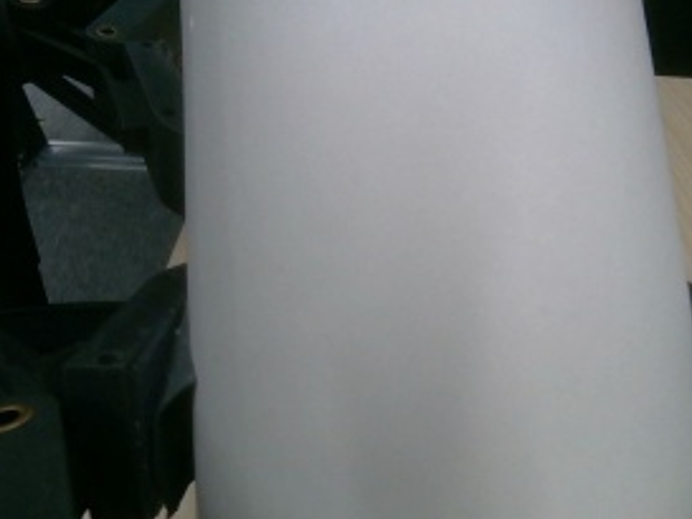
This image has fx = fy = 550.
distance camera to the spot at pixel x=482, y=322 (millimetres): 60
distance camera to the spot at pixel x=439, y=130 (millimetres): 62
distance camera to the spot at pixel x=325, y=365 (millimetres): 61
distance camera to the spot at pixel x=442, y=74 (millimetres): 63
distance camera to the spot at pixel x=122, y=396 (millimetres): 64
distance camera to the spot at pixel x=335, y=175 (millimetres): 63
